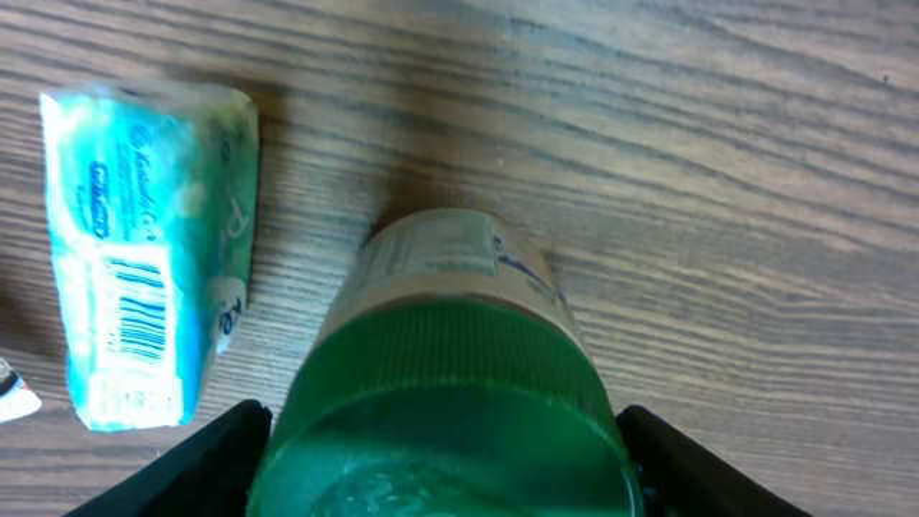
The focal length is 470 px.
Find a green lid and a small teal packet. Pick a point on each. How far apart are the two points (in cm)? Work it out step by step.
Green lid: at (445, 421), depth ≈ 6.8 cm
Small teal packet: at (151, 142), depth ≈ 8.6 cm
Gap across the image ≈ 7.2 cm
Depth gap = 8.6 - 6.8 = 1.8 cm
Total distance = √(gap across the image² + depth gap²) = √(7.2² + 1.8²) = 7.4 cm
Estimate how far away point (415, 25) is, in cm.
12.3
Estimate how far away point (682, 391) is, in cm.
16.9
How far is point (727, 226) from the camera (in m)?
0.14
